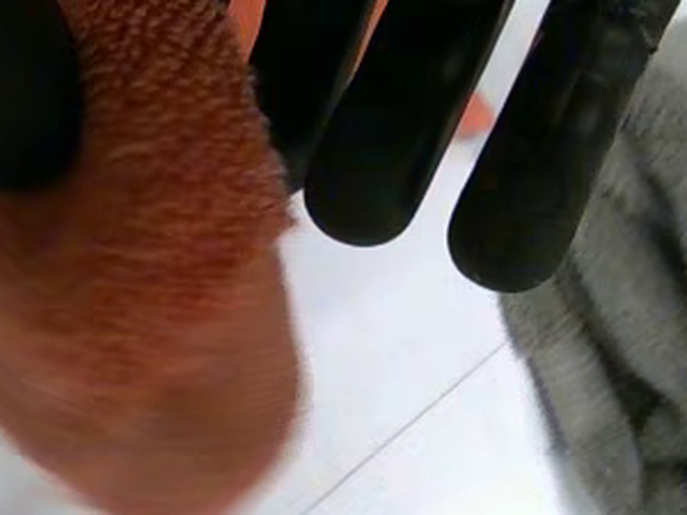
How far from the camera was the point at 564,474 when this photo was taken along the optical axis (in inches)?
14.47

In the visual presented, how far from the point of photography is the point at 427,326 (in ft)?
1.096

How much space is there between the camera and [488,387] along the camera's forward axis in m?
0.350

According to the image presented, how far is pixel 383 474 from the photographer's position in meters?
0.311

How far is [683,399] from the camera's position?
0.315 meters

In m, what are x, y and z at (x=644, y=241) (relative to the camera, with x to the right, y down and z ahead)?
(0.100, -0.005, 0.317)

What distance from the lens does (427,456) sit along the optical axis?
1.066 feet

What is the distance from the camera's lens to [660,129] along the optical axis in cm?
30.6

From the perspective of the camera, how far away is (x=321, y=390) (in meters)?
0.298

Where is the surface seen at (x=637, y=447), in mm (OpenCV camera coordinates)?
(104, 68, 336)

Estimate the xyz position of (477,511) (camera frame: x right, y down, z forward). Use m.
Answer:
(0.048, 0.093, 0.337)

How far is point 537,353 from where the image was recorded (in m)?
0.343
